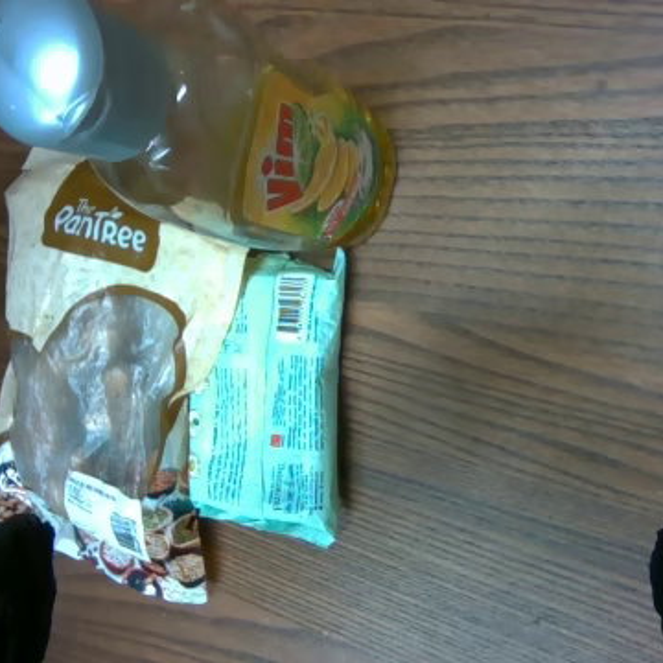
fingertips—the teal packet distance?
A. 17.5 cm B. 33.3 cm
A.
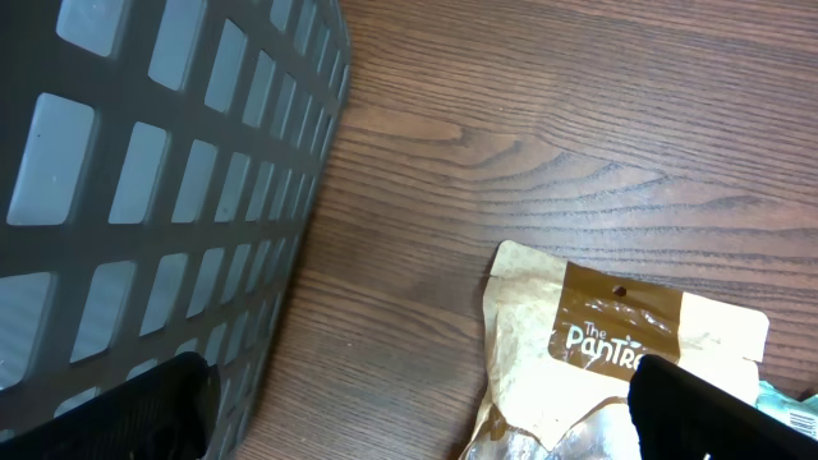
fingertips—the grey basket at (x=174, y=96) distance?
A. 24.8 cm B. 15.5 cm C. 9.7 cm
C.
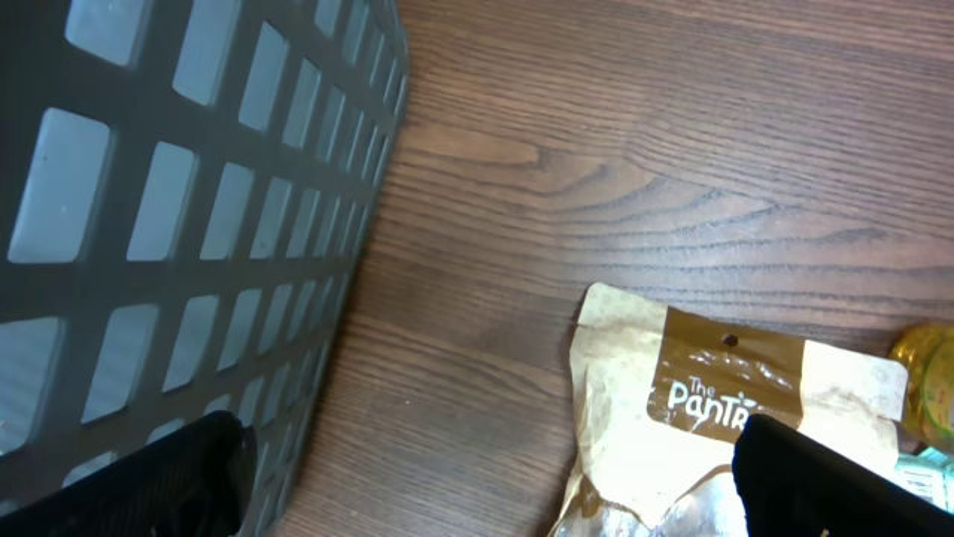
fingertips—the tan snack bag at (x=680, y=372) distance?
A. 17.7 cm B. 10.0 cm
A.
